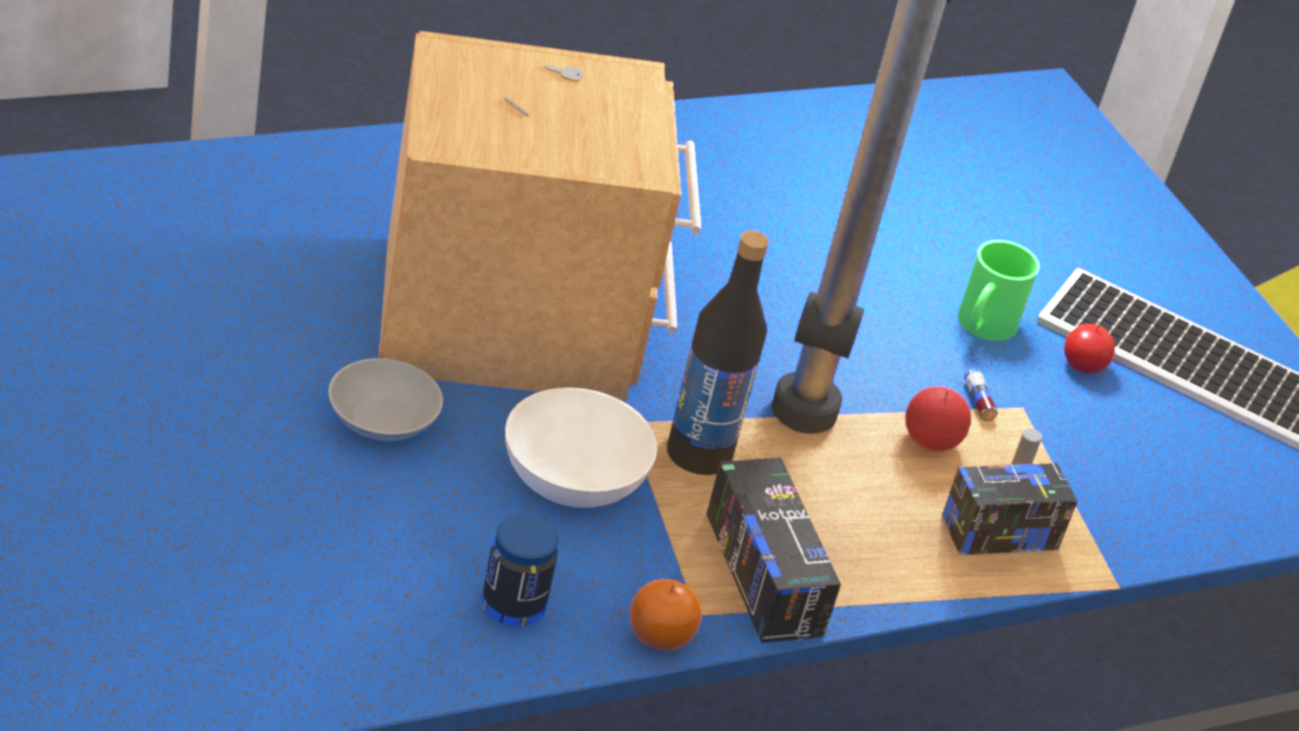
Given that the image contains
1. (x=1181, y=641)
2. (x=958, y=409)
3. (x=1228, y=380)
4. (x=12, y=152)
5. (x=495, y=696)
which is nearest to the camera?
(x=495, y=696)

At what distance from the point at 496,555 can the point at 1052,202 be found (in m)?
1.138

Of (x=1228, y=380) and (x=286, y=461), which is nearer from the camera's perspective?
(x=286, y=461)

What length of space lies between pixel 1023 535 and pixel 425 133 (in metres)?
0.784

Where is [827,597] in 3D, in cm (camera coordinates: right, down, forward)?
(18.1, 23.7, 247.5)

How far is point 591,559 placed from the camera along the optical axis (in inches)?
100.20

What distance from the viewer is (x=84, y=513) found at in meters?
2.466

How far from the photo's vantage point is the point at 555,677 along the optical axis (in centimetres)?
240.8

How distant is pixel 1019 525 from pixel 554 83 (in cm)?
70.6

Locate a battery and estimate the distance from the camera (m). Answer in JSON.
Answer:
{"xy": [981, 395], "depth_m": 2.843}

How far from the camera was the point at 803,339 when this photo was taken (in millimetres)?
2695

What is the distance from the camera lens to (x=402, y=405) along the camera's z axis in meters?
2.671

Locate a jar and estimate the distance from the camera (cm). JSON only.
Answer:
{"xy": [520, 570], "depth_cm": 239.6}

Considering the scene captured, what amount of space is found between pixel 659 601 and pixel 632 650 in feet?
0.219

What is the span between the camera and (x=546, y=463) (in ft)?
8.666

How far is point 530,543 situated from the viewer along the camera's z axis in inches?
94.53

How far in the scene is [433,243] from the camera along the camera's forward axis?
102.27 inches

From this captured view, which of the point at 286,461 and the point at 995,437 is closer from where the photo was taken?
the point at 286,461

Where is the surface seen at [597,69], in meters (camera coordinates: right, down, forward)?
(-0.059, -0.333, 2.723)
